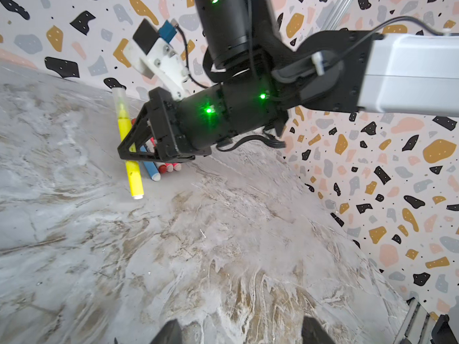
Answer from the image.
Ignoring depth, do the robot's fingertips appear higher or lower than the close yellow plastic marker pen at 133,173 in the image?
lower

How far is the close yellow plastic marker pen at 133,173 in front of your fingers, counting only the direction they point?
232 millimeters

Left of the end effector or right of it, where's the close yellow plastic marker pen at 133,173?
left

